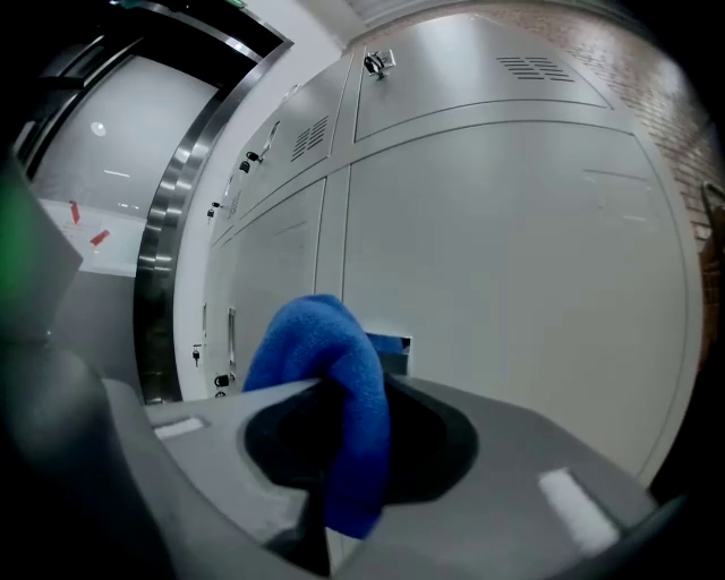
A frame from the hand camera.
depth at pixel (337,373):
0.08 meters.
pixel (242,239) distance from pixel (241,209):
0.10 meters.
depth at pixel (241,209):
0.30 meters.
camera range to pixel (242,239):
0.27 meters.
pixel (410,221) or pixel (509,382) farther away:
Pixel (410,221).
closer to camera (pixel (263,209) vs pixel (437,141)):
Pixel (437,141).
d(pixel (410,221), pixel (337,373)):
0.10 meters.
